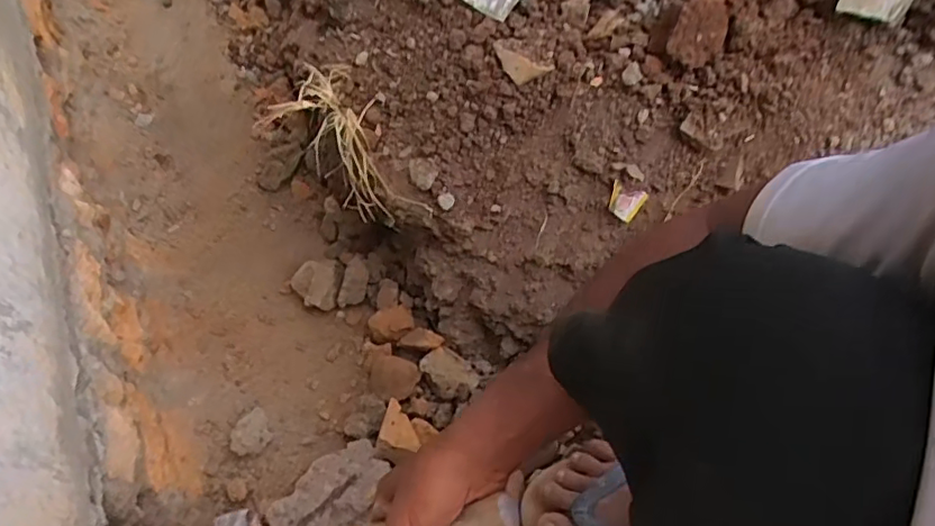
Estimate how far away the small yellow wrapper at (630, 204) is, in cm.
62.9
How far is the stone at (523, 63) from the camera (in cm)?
63.1
